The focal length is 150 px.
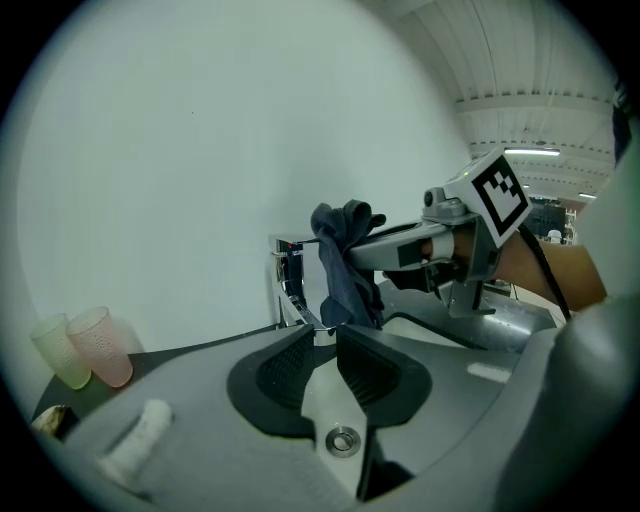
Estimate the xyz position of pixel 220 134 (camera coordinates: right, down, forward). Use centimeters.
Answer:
(-15.6, -18.4, 17.3)

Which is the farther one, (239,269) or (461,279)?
(239,269)

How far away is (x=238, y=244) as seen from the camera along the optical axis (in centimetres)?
22.5

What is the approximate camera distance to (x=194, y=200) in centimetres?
17.5

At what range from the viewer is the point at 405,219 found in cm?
51.3

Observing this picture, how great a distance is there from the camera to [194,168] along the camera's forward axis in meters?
0.165

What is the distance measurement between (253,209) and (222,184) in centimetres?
6.2

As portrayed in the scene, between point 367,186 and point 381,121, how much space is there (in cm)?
25.2

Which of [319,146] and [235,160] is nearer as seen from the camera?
[235,160]

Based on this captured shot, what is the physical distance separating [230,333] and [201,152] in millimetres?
305

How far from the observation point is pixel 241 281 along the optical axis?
0.776 feet

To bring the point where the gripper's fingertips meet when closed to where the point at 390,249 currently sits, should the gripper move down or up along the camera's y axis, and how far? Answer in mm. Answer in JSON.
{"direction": "up", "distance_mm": 57}

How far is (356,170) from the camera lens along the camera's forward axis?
0.342 metres

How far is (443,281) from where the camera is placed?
0.448 feet

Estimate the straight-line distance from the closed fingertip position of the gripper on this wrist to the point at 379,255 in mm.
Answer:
74

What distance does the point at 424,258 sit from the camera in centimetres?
12.7

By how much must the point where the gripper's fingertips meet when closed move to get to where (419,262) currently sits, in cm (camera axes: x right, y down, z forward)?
(8.2, -4.5, 1.4)

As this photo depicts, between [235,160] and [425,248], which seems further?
[235,160]

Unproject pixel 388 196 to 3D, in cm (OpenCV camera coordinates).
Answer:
(21.0, -17.7, 43.2)

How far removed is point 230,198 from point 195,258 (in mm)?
106

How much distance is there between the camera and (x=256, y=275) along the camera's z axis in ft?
0.820

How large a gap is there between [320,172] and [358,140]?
0.538ft

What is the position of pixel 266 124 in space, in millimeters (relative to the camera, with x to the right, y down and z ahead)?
(-95, -224, 208)

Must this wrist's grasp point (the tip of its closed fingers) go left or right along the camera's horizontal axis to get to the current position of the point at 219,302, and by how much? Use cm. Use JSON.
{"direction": "left", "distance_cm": 17.8}

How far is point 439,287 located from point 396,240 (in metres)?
0.076

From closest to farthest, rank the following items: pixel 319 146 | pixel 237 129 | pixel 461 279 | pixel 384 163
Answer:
pixel 461 279
pixel 237 129
pixel 319 146
pixel 384 163

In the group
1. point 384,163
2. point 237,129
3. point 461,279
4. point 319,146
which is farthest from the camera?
point 384,163
